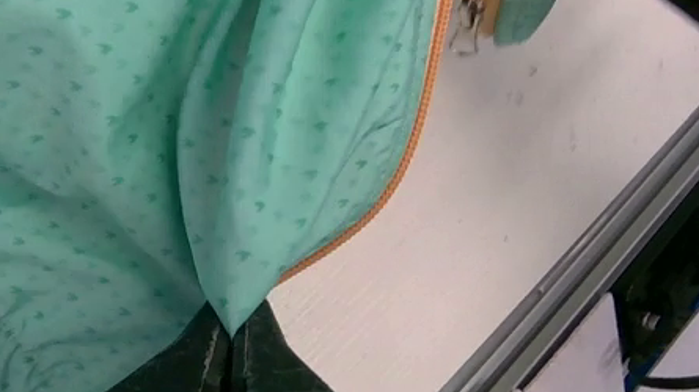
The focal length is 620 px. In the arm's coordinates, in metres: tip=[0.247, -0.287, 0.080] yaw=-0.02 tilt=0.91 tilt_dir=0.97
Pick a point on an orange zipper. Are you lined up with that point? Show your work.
Orange zipper: pixel (442, 2)
Where the gripper would land if it went straight down: (138, 266)
Gap right in the picture ≈ 0.042 m
Gap up in the picture ≈ 0.072 m
Picture right, in the arm's axes = (cos(yaw), sin(yaw)) = (cos(-0.02), sin(-0.02)) = (1.000, -0.020)
Picture up, in the arm's axes = (-sin(yaw), cos(yaw)) = (0.020, 1.000)
Move = gap right * picture right + gap up * picture up = 0.042 * (1.000, -0.020) + 0.072 * (0.020, 1.000) = (0.043, 0.071) m
Target = tip + move = (0.247, -0.287) + (0.043, 0.071) = (0.290, -0.216) m
Distance to move = sqrt(0.043^2 + 0.071^2) = 0.083 m
Lined up (within 0.02 m)? 0.083 >= 0.02, so no
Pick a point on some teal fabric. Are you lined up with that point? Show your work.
Teal fabric: pixel (87, 91)
Where the gripper would land if it went straight down: (138, 266)
Gap right in the picture ≈ -0.031 m
Gap up in the picture ≈ 0.050 m
Picture right, in the arm's axes = (cos(yaw), sin(yaw)) = (cos(-0.02), sin(-0.02)) = (1.000, -0.020)
Picture up, in the arm's axes = (-sin(yaw), cos(yaw)) = (0.020, 1.000)
Move = gap right * picture right + gap up * picture up = -0.031 * (1.000, -0.020) + 0.050 * (0.020, 1.000) = (-0.030, 0.051) m
Target = tip + move = (0.247, -0.287) + (-0.030, 0.051) = (0.217, -0.236) m
Distance to move = sqrt((-0.030)^2 + 0.051^2) = 0.059 m
Lined up (within 0.02 m)? 0.059 >= 0.02, so no
